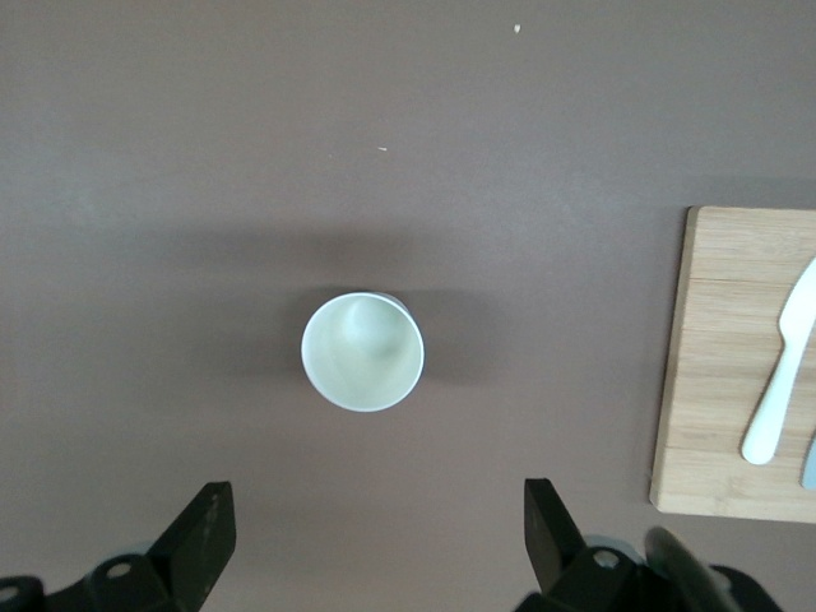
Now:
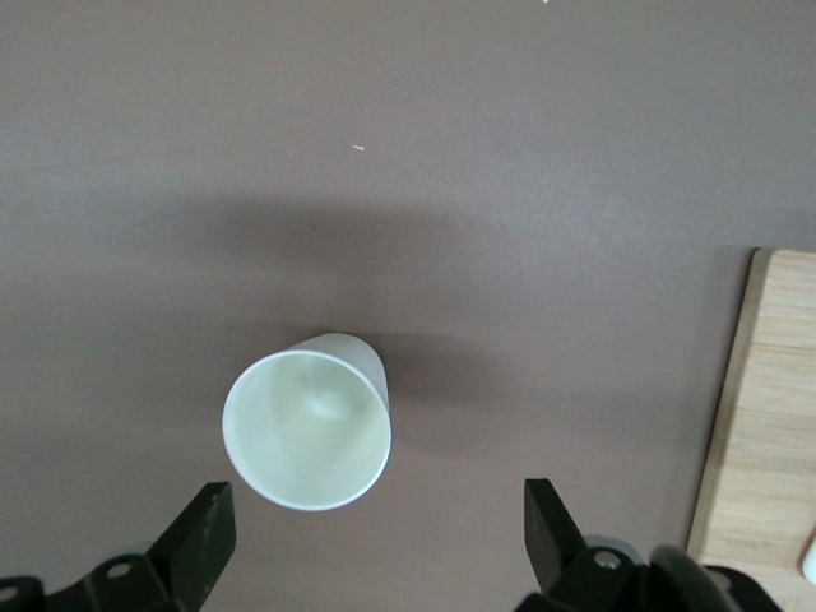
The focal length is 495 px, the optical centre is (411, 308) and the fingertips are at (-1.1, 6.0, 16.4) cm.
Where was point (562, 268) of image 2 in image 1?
[543, 231]
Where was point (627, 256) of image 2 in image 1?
[592, 219]
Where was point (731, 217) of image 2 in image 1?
[669, 184]
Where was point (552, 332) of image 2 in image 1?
[538, 281]
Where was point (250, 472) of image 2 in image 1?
[322, 389]
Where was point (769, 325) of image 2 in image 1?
[701, 264]
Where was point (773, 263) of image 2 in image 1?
[700, 216]
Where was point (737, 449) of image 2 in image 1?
[685, 361]
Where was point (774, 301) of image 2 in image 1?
[704, 245]
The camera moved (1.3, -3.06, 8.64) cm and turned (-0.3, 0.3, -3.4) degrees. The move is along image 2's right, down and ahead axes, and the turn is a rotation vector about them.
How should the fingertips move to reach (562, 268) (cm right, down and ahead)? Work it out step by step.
In image 1: (543, 231)
Lens distortion: small
Corrected for the turn = (543, 231) rotated by (0.3, -0.3, 3.4) degrees = (545, 236)
Parallax in y = 236 − 268 = -32 px
Pixels from centre = 236 − 308 = -72 px
Depth = (focal length × move down − pixels from centre × move ahead) / parallax = (495 × (-3.06) − (-72) × 8.64) / (-32) = (-1514.7 − (-622.08)) / (-32) = -892.62 / (-32) = 27.9 cm
Right of the camera = (x − centre x) × depth / focal length = (562 − 411) × 27.9 / 495 = 8.5 cm
Down from the camera = (y − centre y) × depth / focal length = (268 − 308) × 27.9 / 495 = -2.3 cm
Offset = (right, down, depth) − fingertips = (8.5, -2.3, 27.9) − (-1.1, 6.0, 16.4) = (9.6, -8.3, 11.5) cm
Between the fingers? no
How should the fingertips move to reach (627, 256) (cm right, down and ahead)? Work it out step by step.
In image 1: (592, 219)
Lens distortion: small
Corrected for the turn = (592, 219) rotated by (0.3, -0.3, 3.4) degrees = (594, 227)
Parallax in x = 594 − 627 = -33 px
Pixels from centre = 594 − 411 = 183 px
Depth = (focal length × move right − pixels from centre × move ahead) / parallax = (495 × 1.3 − 183 × 8.64) / (-33) = (643.5 − 1581.12) / (-33) = -937.62 / (-33) = 28.4 cm
Right of the camera = (x − centre x) × depth / focal length = (627 − 411) × 28.4 / 495 = 12.4 cm
Down from the camera = (y − centre y) × depth / focal length = (256 − 308) × 28.4 / 495 = -3.0 cm
Offset = (right, down, depth) − fingertips = (12.4, -3.0, 28.4) − (-1.1, 6.0, 16.4) = (13.5, -9.0, 12.0) cm
Between the fingers? no
